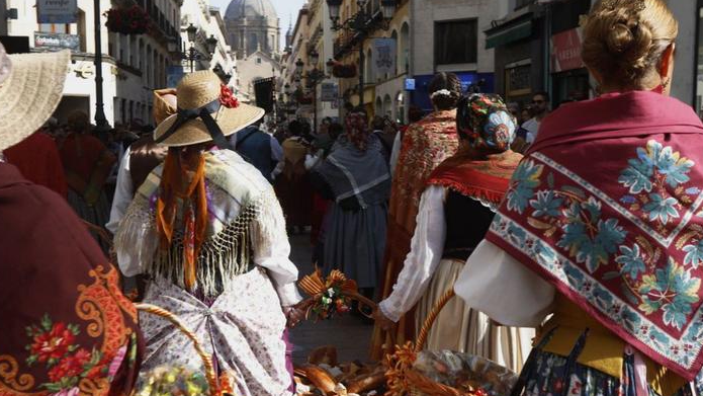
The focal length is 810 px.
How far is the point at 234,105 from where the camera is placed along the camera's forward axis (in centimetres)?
418

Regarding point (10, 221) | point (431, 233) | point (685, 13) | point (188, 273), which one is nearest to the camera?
point (10, 221)

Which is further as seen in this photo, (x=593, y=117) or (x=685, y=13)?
(x=685, y=13)

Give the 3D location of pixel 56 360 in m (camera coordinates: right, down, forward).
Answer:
(-0.65, 0.35, 1.77)

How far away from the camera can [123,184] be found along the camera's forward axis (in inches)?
198

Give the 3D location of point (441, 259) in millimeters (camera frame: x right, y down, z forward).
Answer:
(438, 301, 3970)

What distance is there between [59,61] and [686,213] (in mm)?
1625

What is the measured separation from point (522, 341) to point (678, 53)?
9.16 meters

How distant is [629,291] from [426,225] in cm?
184

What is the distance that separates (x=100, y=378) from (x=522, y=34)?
17817 mm

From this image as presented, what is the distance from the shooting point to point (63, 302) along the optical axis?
177 cm

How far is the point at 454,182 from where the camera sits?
3.84 metres

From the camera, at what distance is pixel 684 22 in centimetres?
1180

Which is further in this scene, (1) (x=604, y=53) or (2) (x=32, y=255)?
(1) (x=604, y=53)

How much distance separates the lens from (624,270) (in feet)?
6.80

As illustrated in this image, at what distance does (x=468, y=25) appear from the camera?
91.1 feet

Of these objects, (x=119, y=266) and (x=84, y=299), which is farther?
(x=119, y=266)

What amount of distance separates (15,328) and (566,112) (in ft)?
4.81

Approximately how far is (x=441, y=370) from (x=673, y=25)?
129 centimetres

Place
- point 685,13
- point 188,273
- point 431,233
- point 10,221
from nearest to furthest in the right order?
point 10,221, point 188,273, point 431,233, point 685,13

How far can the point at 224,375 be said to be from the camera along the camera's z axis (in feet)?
9.59

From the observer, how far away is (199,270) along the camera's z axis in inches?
129

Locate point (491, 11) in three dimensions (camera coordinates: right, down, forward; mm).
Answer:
(4610, -6151, 26869)
